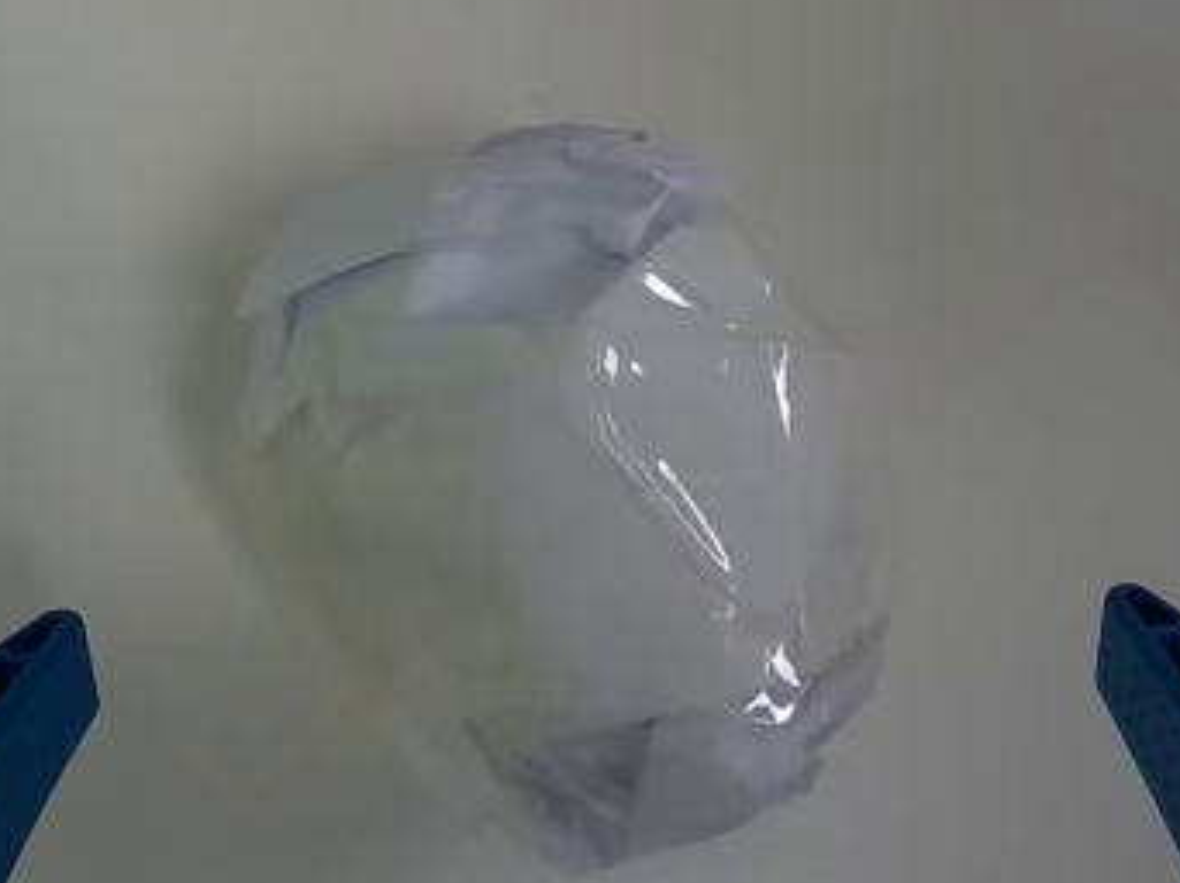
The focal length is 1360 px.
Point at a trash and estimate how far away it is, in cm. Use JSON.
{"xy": [584, 526], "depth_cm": 12.4}
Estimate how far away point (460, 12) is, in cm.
20.2
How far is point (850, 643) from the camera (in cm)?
13.2
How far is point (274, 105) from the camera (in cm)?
19.0
